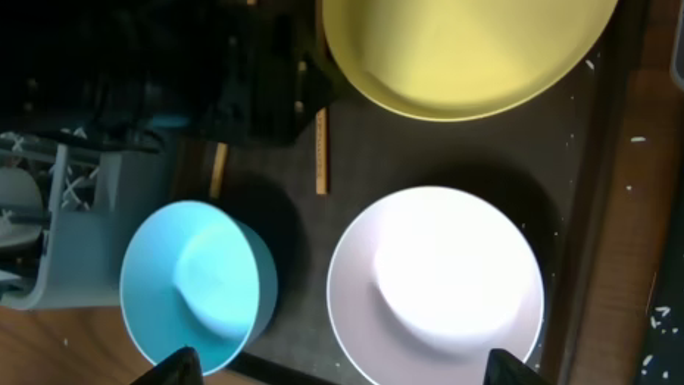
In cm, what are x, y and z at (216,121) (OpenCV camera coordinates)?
(-6.2, -3.5, 23.6)

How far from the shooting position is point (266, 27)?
222 mm

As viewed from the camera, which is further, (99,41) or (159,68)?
(159,68)

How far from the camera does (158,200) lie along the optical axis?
0.38 meters

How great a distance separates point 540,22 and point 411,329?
20.7cm

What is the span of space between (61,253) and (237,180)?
0.13 metres

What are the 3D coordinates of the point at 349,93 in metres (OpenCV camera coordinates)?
(0.005, -0.070, 0.344)

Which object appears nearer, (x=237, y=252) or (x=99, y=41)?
(x=99, y=41)

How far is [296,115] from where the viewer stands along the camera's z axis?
0.26 meters

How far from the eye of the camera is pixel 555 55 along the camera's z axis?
289 millimetres

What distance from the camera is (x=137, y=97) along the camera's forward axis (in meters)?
0.20

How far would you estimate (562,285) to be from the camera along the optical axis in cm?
27.7

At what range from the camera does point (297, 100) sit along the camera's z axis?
0.26 metres

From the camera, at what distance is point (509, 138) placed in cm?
29.9

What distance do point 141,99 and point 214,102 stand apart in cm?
3.9

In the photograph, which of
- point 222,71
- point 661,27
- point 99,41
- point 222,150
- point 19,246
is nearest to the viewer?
point 99,41

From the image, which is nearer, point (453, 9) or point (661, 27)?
point (661, 27)

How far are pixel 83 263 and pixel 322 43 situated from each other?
23.2 centimetres

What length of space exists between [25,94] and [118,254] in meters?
0.21

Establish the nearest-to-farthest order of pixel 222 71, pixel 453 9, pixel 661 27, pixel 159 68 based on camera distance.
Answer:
pixel 159 68
pixel 222 71
pixel 661 27
pixel 453 9

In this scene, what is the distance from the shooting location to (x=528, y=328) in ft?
0.83

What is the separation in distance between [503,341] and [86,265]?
28.3 cm

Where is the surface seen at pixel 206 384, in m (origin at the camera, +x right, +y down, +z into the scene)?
(-0.106, 0.150, 0.364)
